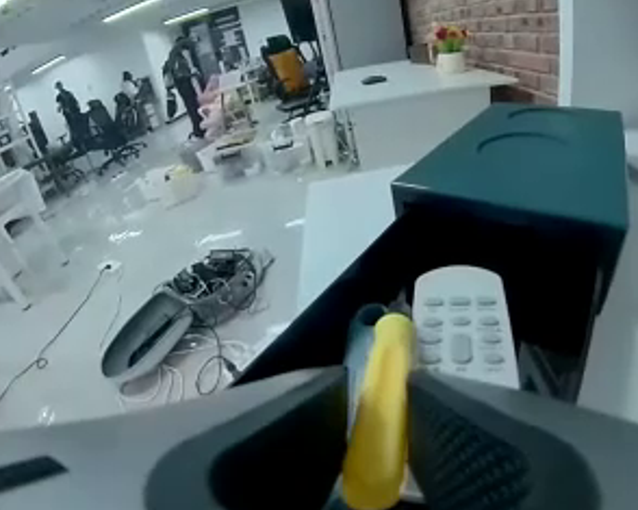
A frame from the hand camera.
yellow pen pixel: x=376, y=422
lens-to-spot at x=105, y=148 distance (centimeters): 380
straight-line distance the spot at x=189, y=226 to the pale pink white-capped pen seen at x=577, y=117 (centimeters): Pale pink white-capped pen not visible.
farther from camera (the spot at x=369, y=148 vs the spot at x=131, y=37): spot at x=131, y=37
